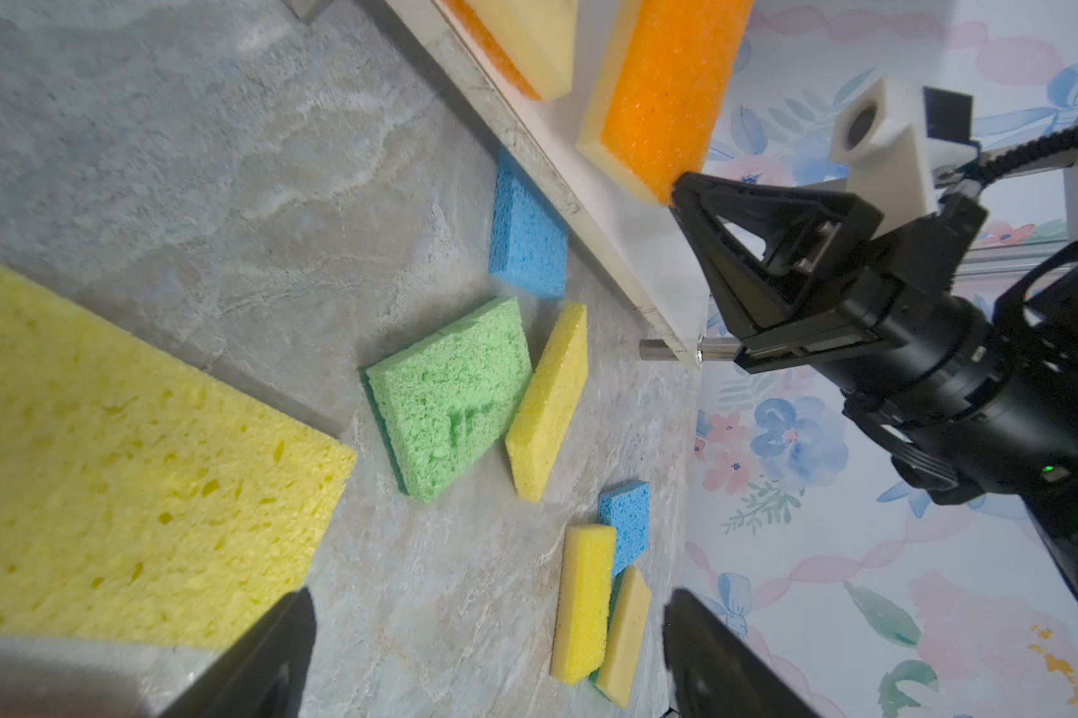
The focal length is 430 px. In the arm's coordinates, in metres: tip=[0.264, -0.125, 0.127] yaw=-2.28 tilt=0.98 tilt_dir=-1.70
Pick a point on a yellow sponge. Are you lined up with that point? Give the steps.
Yellow sponge: pixel (112, 500)
Going straight down, the gripper lands at: (267, 519)
Offset right in the image ≈ -0.044 m
Offset up in the image ≈ 0.016 m
Image right, in the arm's axes = (cos(yaw), sin(yaw)) = (cos(-2.28), sin(-2.28)) = (-0.651, -0.759)
Image up, in the arm's axes = (-sin(yaw), cos(yaw)) = (0.759, -0.651)
Move = offset right × image right + offset up × image up = -0.044 × (-0.651, -0.759) + 0.016 × (0.759, -0.651) = (0.041, 0.023) m
New position = tip + move = (0.264, -0.125) + (0.041, 0.023) = (0.305, -0.102) m
Distance to move = √(0.041² + 0.023²) = 0.047 m
Lined up (within 0.02 m)? 0.047 ≥ 0.02, so no
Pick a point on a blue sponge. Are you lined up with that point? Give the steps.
Blue sponge: pixel (622, 503)
Going straight down, the gripper lands at: (267, 519)
Offset right in the image ≈ 0.366 m
Offset up in the image ≈ -0.076 m (measured in the arm's xy plane; from this camera angle, the point appears above the landing spot)
Image right, in the arm's axes = (cos(yaw), sin(yaw)) = (cos(-2.28), sin(-2.28)) = (-0.651, -0.759)
Image up, in the arm's axes = (-sin(yaw), cos(yaw)) = (0.759, -0.651)
Move = offset right × image right + offset up × image up = 0.366 × (-0.651, -0.759) + (-0.076) × (0.759, -0.651) = (-0.296, -0.228) m
New position = tip + move = (0.264, -0.125) + (-0.296, -0.228) = (-0.032, -0.353) m
Distance to move = √((-0.296)² + (-0.228)²) = 0.374 m
Lined up (within 0.02 m)? 0.374 ≥ 0.02, so no
